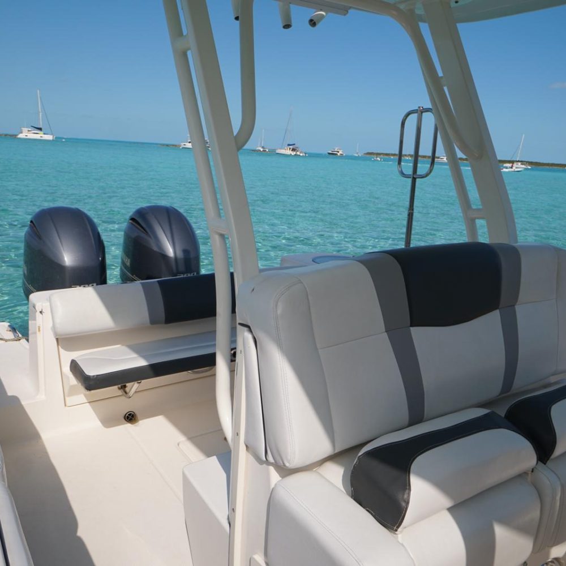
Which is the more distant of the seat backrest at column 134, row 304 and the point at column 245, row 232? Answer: The seat backrest at column 134, row 304
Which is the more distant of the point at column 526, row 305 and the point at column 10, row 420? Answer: The point at column 10, row 420
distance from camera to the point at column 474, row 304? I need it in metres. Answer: 3.44 m
